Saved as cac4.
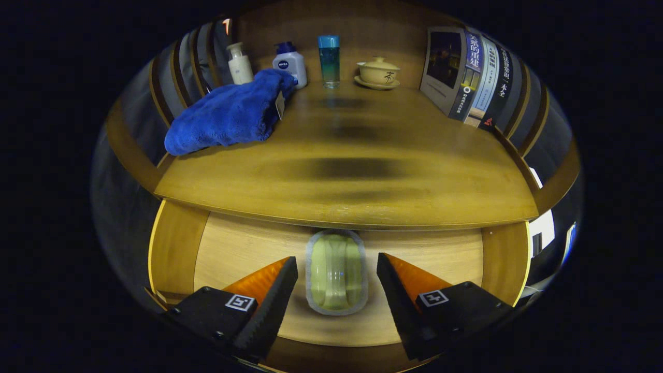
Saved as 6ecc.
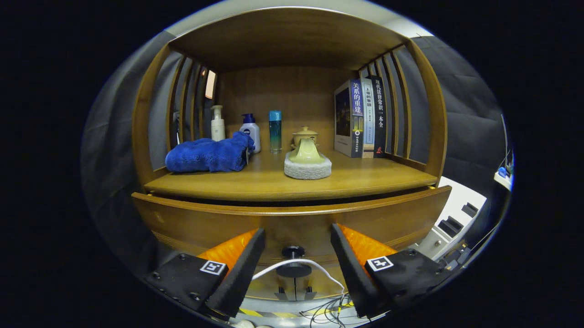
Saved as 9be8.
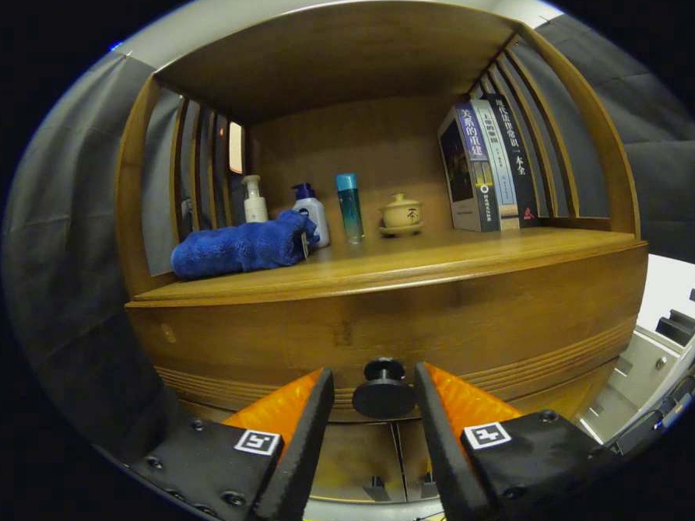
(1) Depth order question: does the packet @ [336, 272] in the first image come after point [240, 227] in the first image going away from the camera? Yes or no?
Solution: No.
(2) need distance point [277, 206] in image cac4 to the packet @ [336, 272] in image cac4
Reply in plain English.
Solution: Straight-line distance, point [277, 206] in image cac4 to the packet @ [336, 272] in image cac4: 12.8 cm.
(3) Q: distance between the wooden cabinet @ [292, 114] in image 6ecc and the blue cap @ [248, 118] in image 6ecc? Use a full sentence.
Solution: Taking depth into account, the wooden cabinet @ [292, 114] in image 6ecc and the blue cap @ [248, 118] in image 6ecc are 15.6 cm apart.
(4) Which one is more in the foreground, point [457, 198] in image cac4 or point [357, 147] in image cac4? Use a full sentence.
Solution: Between point [457, 198] in image cac4 and point [357, 147] in image cac4, the lens is nearest to point [457, 198] in image cac4.
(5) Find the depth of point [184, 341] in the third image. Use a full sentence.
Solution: The camera is separated from point [184, 341] in the third image by 20.5 cm.
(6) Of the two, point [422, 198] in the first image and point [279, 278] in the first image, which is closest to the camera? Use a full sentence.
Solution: From the camera's viewpoint, the closer of point [422, 198] in the first image and point [279, 278] in the first image is point [279, 278] in the first image.
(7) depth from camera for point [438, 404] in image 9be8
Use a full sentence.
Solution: Point [438, 404] in image 9be8 has a depth from the camera of 8.9 cm.
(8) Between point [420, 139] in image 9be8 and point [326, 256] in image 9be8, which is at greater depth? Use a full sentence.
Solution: Of the pair point [420, 139] in image 9be8 and point [326, 256] in image 9be8, the one farther out is point [420, 139] in image 9be8.
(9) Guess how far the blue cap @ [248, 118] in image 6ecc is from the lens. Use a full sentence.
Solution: The blue cap @ [248, 118] in image 6ecc is at a depth of 42.4 cm.
